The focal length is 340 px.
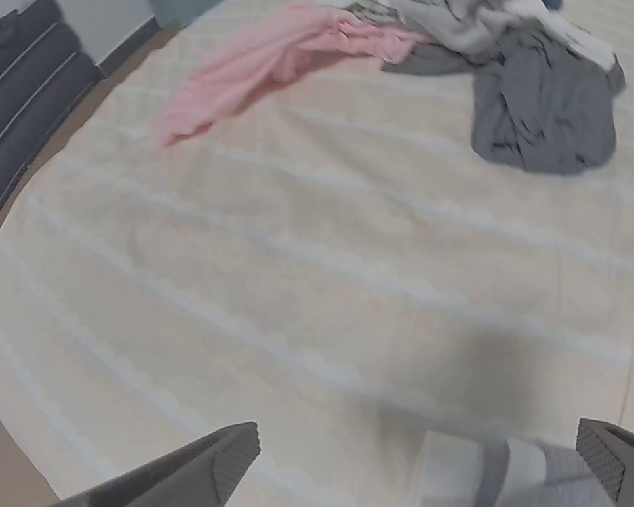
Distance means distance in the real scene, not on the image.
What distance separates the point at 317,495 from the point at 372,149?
0.956 ft

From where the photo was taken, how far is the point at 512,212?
0.25 m

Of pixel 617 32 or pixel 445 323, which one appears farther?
pixel 617 32

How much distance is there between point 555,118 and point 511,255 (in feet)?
0.43

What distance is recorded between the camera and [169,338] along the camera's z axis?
0.28 m

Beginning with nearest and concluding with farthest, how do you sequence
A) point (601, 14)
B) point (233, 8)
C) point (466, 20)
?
point (466, 20)
point (601, 14)
point (233, 8)

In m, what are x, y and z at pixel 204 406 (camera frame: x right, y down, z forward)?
(-0.088, 0.112, 0.246)

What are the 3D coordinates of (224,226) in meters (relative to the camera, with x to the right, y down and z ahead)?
(-0.085, -0.024, 0.319)

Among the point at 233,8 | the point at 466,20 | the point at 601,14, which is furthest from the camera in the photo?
the point at 233,8

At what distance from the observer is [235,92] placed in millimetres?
387

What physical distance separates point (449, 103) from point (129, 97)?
49.8 centimetres

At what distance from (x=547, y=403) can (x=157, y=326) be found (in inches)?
12.18

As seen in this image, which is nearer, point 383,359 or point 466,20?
point 383,359

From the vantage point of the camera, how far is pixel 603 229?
217 mm

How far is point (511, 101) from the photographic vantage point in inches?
9.95

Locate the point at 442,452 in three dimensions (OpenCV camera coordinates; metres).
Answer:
(0.074, 0.128, 0.186)

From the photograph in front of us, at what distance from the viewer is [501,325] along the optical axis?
8.32 inches

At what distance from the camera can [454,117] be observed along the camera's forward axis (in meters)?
0.32

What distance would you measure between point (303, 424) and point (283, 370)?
1.58 inches

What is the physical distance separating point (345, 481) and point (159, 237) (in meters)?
0.27

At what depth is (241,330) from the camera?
0.872 ft

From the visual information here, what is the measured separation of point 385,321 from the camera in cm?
23.7

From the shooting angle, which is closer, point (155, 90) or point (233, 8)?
point (155, 90)
